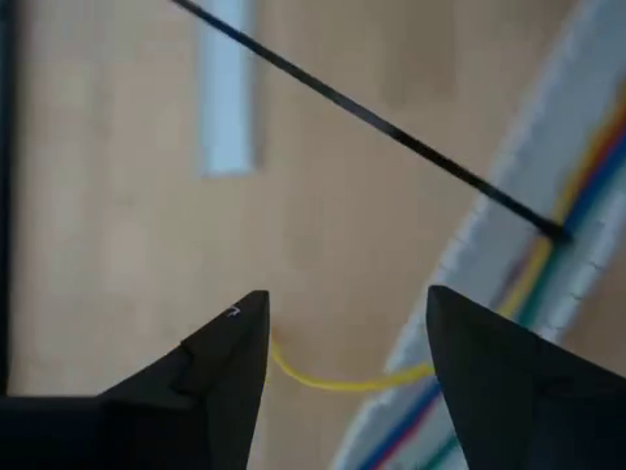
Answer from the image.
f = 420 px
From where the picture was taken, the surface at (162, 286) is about 34 centimetres away.
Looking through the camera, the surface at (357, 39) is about 27 centimetres away.
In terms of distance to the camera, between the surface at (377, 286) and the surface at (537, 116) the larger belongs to the surface at (377, 286).
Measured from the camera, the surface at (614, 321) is 20 centimetres away.
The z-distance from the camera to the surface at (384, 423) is 25 centimetres.
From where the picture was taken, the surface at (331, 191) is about 27 centimetres away.
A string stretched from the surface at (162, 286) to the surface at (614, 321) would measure 30 centimetres.
